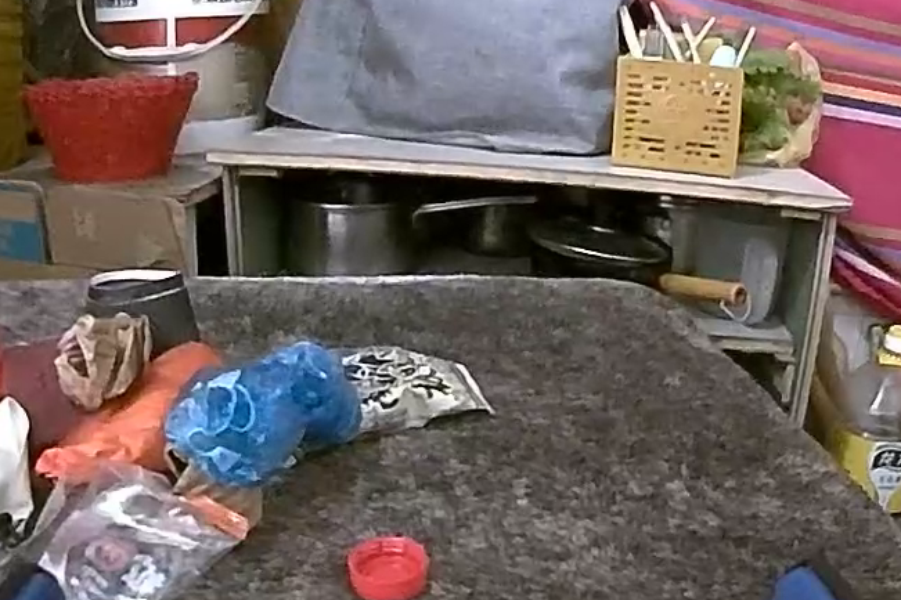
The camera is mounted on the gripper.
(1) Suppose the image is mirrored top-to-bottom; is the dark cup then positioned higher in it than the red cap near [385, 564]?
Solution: No.
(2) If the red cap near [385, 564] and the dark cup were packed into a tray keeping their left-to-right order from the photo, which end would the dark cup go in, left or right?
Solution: Left.
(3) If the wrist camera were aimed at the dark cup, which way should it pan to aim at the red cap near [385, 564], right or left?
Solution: Right.
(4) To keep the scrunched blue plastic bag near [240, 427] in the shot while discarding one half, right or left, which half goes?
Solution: Right.
